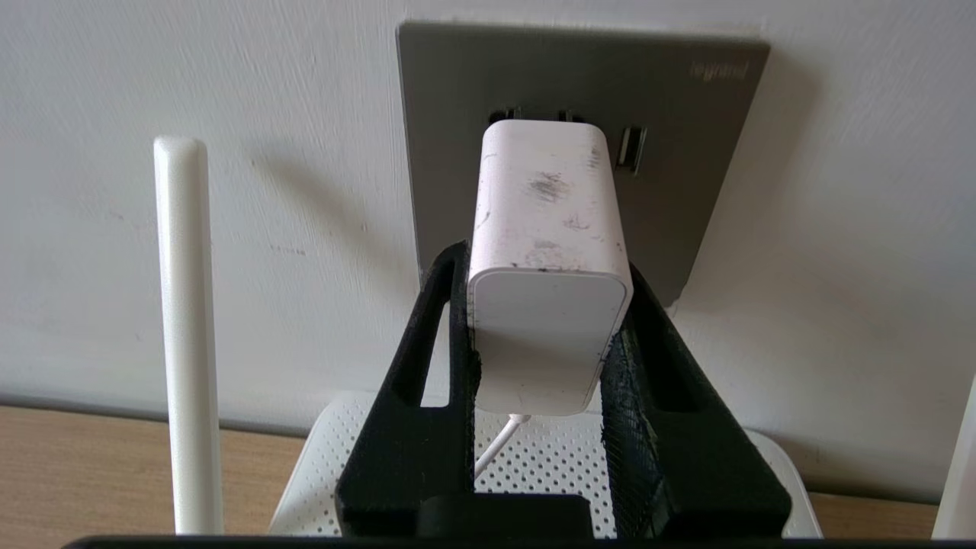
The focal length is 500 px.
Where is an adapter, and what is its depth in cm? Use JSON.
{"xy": [549, 229], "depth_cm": 9.2}
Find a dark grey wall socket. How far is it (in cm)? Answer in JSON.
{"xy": [686, 153], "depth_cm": 12.1}
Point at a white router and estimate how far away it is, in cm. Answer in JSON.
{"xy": [534, 466], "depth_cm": 19.5}
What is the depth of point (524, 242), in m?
0.09
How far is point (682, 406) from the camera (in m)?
0.08
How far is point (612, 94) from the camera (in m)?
0.11
